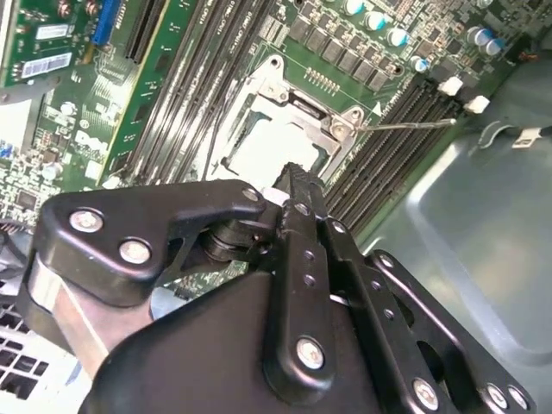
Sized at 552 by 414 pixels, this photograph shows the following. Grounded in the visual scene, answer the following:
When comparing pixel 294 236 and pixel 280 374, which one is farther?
pixel 294 236

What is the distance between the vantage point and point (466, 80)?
0.190 meters

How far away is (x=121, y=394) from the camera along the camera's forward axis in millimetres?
48

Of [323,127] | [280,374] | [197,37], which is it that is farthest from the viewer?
[323,127]

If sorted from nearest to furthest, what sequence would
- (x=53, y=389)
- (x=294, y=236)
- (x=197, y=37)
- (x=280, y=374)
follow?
1. (x=280, y=374)
2. (x=294, y=236)
3. (x=197, y=37)
4. (x=53, y=389)

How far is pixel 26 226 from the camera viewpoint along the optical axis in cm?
24.3

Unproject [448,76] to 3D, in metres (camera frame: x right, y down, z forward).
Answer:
(0.091, -0.067, 0.177)

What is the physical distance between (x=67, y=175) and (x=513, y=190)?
0.849 feet

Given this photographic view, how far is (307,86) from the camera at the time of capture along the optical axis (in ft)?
0.640

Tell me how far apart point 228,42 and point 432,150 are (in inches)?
5.48

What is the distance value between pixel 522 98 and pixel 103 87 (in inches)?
9.08

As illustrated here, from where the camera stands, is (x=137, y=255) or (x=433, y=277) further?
(x=433, y=277)

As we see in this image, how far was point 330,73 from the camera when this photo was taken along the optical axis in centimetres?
19.2

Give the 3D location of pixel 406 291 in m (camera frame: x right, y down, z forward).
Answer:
(0.042, 0.027, 0.108)

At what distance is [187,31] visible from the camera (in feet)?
0.582

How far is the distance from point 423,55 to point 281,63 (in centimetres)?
7.8

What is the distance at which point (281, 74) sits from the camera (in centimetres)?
19.1

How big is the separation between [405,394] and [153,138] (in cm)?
18.9

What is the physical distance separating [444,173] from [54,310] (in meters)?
0.216

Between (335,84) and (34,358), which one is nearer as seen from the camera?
(335,84)

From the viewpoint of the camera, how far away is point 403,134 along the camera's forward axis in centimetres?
20.8

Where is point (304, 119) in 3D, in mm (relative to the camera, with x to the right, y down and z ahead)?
(18, -50, 200)

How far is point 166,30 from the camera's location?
15.8cm
